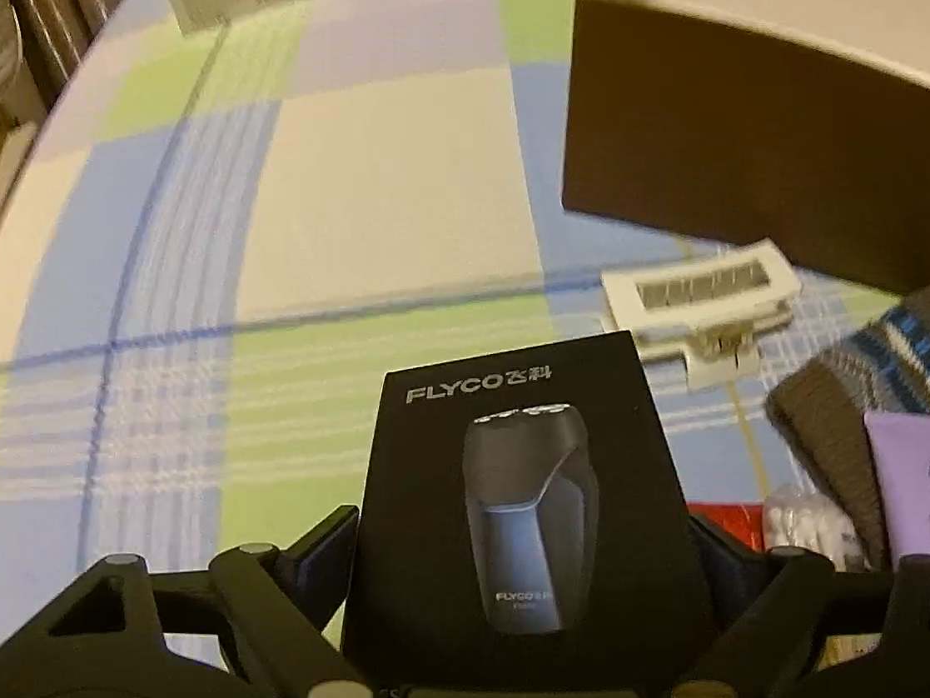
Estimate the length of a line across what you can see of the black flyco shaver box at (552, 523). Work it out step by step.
Actual size: about 7.2 cm
Edge pixels: (357, 555), (683, 502)
Size in pixels = sqrt((683 - 357)^2 + (555 - 502)^2) = 330 px
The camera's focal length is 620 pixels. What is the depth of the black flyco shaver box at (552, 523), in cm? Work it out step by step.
Distance from the camera = focal length * actual size / size in pixels = 620 * 7.2 / 330 = 13.5 cm
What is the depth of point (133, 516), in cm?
22.1
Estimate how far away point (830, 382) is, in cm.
22.8
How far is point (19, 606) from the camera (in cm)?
19.5
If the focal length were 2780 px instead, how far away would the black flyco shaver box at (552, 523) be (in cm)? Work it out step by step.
Distance from the camera = focal length * actual size / size in pixels = 2780 * 7.2 / 330 = 60.7 cm
